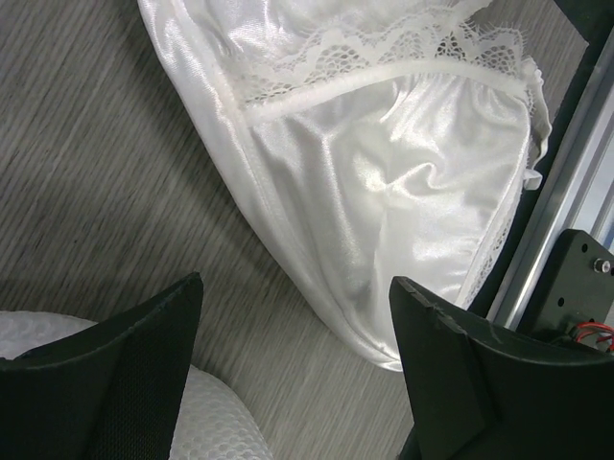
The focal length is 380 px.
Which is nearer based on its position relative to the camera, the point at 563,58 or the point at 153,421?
the point at 153,421

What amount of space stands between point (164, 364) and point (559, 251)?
255 millimetres

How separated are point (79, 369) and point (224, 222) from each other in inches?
4.19

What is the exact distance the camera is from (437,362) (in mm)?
95

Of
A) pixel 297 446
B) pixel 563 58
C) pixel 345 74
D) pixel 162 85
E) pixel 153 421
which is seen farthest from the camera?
pixel 563 58

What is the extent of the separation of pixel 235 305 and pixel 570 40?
25.9 cm

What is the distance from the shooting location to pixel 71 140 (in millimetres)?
140

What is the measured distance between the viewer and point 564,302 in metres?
0.251

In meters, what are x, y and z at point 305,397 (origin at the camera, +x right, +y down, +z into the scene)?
(-0.001, 0.085, 0.192)

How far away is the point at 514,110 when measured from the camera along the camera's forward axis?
0.169 m

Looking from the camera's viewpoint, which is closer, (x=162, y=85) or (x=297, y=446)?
(x=162, y=85)

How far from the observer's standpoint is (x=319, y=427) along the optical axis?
198mm

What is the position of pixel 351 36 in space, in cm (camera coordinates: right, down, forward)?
(1.5, -6.7, 12.7)

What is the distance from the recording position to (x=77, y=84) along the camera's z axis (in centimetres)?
13.8

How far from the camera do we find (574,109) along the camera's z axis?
10.55 inches

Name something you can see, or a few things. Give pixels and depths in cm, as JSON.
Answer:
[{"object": "bra", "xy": [384, 182], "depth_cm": 15.6}]

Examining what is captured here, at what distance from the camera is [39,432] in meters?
0.057
